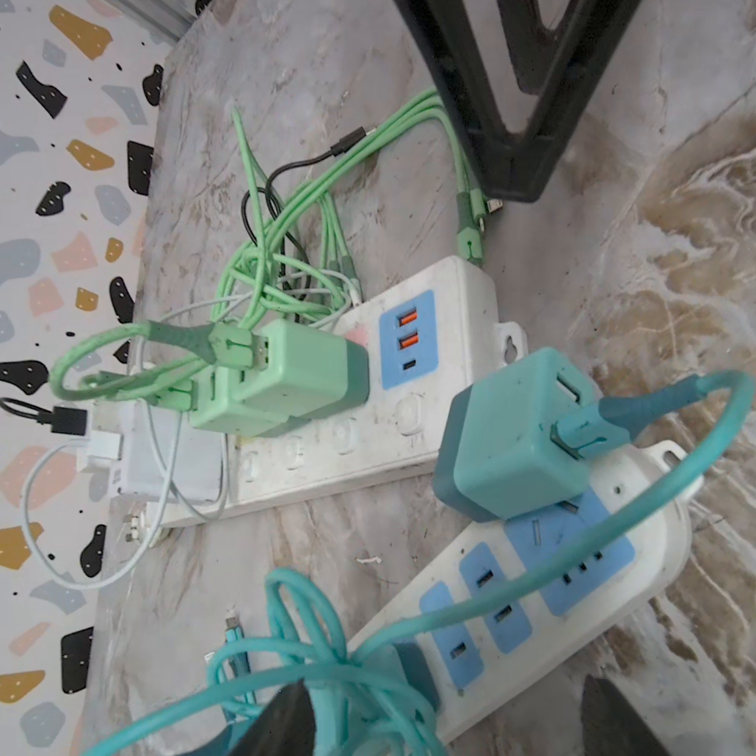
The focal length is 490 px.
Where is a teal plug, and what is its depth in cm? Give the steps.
Position in the image: (528, 429)
Endpoints: (528, 356), (589, 475)
Span in the image = sqrt((589 - 528)**2 + (475 - 356)**2) = 134 px
Physical span ~ 3.7 cm
Distance = focal length * physical span / span in the image = 490 * 3.7 / 134 = 13.5 cm
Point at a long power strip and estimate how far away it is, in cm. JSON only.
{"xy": [431, 333], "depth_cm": 20.2}
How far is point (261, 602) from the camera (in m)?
0.304
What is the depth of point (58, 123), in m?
0.501
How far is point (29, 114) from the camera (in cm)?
48.5
